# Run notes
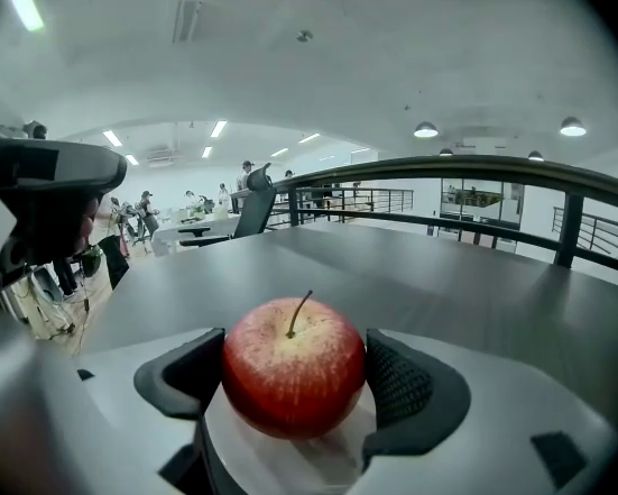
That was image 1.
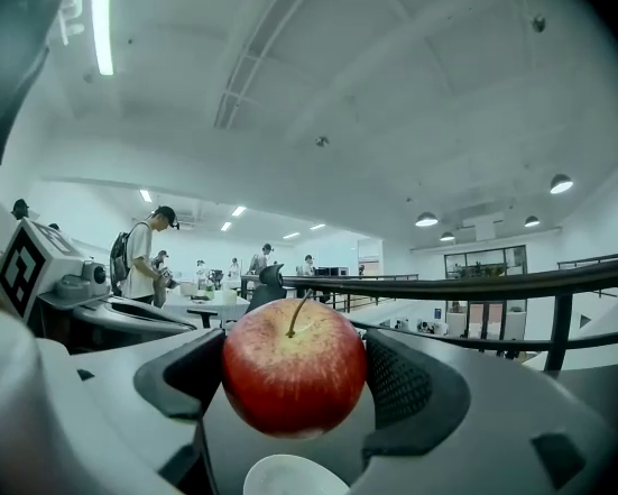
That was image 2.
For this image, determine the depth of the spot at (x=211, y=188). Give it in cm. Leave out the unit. 220.5
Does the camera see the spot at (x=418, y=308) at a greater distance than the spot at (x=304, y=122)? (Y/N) Y
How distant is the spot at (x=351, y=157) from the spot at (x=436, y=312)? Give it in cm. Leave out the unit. 695.8
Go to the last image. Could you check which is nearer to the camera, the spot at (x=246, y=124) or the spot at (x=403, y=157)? spot at (x=246, y=124)
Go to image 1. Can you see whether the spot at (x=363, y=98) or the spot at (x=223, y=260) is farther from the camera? spot at (x=363, y=98)
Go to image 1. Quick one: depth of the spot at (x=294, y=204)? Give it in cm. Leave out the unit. 122.9
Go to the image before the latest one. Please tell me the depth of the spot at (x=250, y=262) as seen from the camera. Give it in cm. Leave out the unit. 38.2
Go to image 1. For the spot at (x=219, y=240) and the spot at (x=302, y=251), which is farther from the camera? spot at (x=219, y=240)
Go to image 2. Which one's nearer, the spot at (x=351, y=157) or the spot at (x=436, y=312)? spot at (x=351, y=157)
